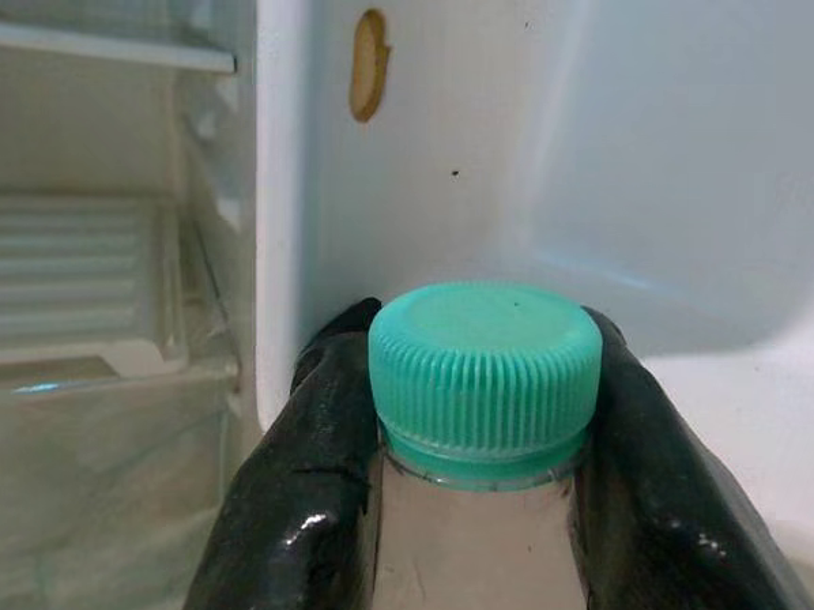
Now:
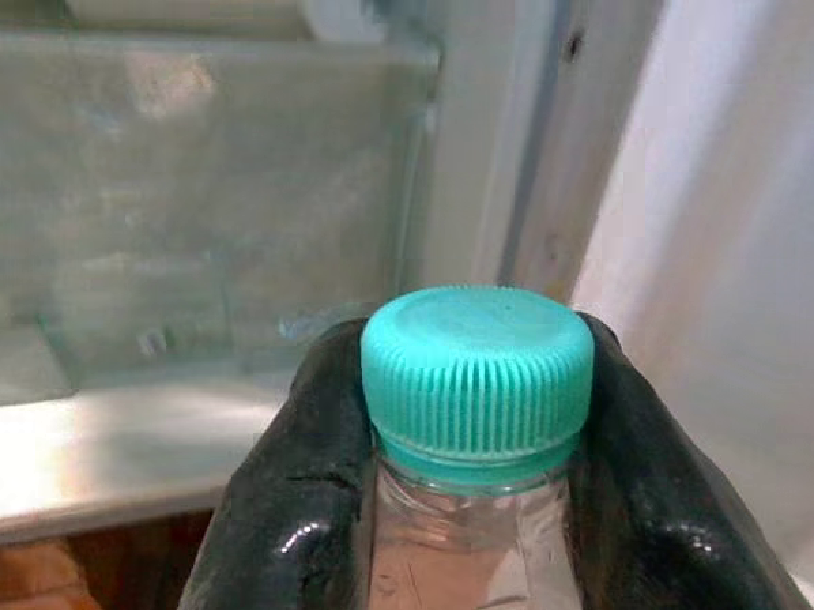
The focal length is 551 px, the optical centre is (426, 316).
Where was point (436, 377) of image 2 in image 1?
moved
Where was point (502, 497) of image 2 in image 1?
moved
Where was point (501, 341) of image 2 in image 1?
moved
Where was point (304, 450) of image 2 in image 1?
on the gripper
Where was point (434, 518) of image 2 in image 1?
moved
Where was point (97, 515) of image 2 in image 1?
out of view
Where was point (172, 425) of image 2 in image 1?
out of view
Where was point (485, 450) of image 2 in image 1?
moved
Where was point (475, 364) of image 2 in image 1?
moved
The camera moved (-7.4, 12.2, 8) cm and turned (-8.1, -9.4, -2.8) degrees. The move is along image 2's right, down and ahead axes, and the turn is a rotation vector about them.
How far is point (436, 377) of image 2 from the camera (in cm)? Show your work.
Match in image 1: it moved, so can't triangulate
Depth by eye ≈ 6.3 cm
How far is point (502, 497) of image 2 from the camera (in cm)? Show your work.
Match in image 1: it moved, so can't triangulate
Depth by eye ≈ 7.0 cm
